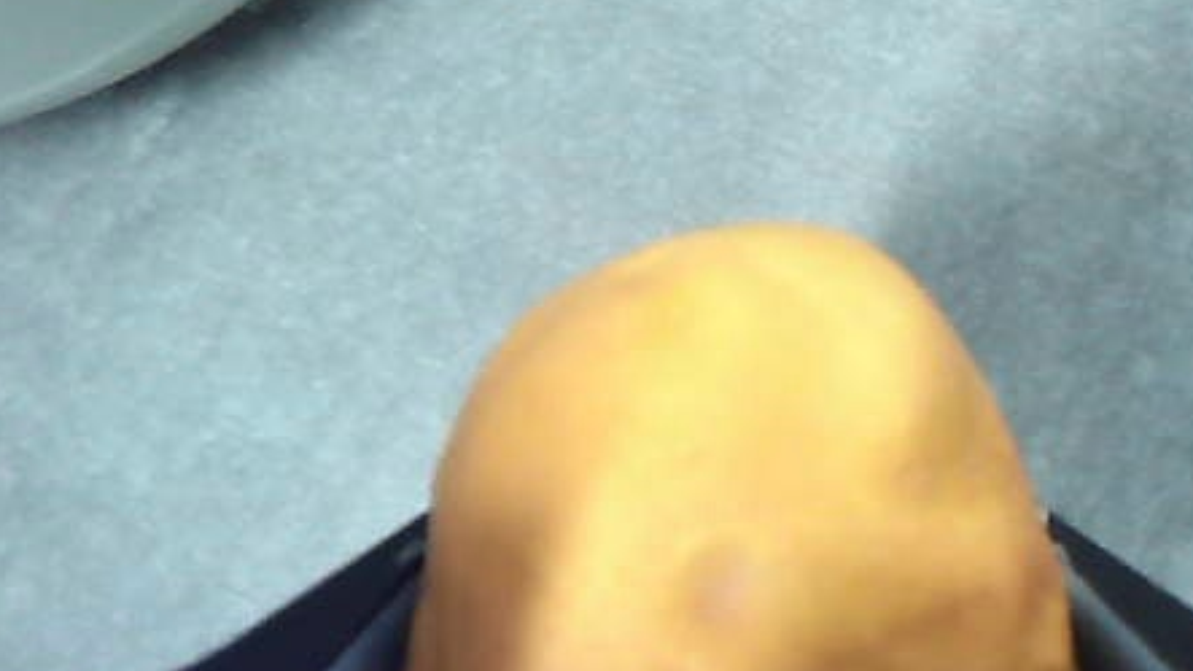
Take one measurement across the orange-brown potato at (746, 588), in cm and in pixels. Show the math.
Physical span ≈ 5.3 cm
Edges: (426, 588), (1062, 588)
Apparent span = 1062 - 426 = 636 px
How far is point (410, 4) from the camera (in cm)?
23.3
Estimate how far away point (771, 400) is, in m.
0.091
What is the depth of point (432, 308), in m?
0.227
